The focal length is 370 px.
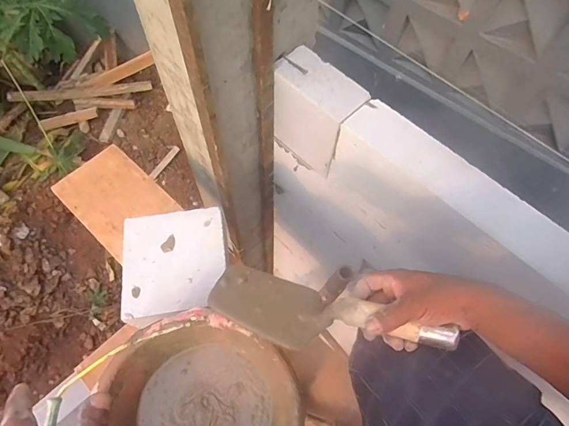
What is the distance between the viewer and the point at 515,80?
1.03 m

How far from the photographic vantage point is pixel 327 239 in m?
1.11

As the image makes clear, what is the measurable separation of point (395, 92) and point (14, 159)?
2360 millimetres

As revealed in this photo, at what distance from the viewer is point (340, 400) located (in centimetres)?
72.2

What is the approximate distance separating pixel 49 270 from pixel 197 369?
2.01 m

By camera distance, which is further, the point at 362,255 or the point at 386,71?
the point at 386,71

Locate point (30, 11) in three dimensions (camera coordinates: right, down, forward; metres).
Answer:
(-1.219, -0.965, 1.784)

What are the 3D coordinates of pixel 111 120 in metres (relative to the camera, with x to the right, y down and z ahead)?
(-1.164, -0.626, 2.505)

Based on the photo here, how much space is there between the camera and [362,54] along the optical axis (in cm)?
130.8

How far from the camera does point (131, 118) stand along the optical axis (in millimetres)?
2574

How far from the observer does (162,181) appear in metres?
2.54

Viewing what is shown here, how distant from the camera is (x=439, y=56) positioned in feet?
3.78

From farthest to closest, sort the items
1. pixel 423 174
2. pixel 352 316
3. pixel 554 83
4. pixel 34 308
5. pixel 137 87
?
pixel 137 87, pixel 34 308, pixel 554 83, pixel 423 174, pixel 352 316

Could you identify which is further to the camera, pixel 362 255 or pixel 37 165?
pixel 37 165

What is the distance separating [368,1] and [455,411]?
1190 mm

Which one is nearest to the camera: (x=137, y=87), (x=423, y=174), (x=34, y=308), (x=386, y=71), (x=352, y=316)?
(x=352, y=316)

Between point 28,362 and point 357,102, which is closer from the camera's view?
point 357,102

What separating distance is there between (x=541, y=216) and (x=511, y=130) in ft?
2.05

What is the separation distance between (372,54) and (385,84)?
11.2cm

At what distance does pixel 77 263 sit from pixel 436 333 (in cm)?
242.1

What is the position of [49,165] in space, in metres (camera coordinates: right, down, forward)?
(-1.431, -0.290, 2.271)

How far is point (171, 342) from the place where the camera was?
628 millimetres

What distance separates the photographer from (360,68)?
1.37 meters
